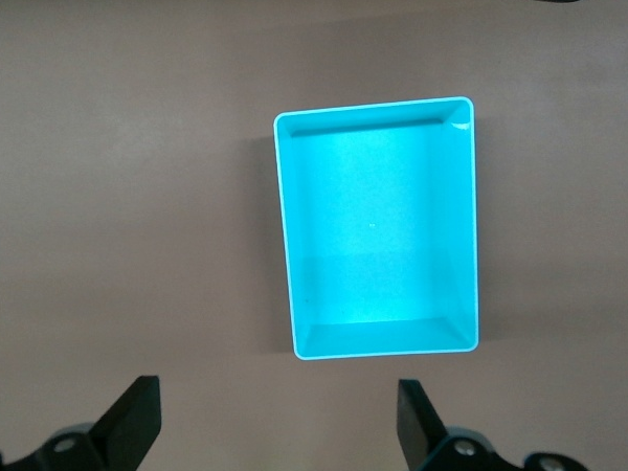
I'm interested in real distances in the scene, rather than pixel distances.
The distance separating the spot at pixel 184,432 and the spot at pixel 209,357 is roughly 15 centimeters.
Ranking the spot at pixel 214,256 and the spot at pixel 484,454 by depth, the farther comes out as the spot at pixel 214,256.
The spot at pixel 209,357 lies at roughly 66 centimeters from the camera.
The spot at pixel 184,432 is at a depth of 68 centimeters.
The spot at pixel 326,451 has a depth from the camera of 68 centimeters.
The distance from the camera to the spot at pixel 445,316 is 63 centimeters.
